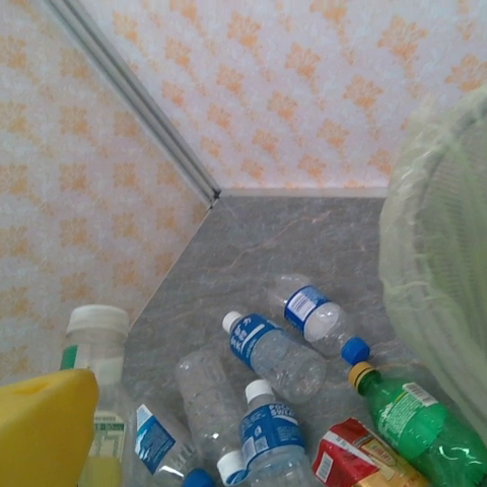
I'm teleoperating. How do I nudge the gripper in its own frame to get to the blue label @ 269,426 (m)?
In the gripper's frame, the offset from the fingertips to the blue label @ 269,426 is 0.029 metres to the left, 0.272 metres down and 0.208 metres forward.
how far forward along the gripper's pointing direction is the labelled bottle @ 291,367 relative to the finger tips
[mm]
261 millimetres forward.
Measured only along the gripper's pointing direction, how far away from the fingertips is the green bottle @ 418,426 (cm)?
The green bottle @ 418,426 is 17.0 centimetres ahead.
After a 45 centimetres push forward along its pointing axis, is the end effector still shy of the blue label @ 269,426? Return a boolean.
false
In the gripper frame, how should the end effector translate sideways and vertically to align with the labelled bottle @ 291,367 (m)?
Shift 0.007 metres to the left and 0.244 metres down.
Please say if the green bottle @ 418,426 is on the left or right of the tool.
The answer is right.
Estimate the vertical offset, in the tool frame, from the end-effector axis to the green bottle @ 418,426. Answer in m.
For the arm to point straight at the green bottle @ 418,426, its up/down shift in the gripper frame is 0.225 metres down.
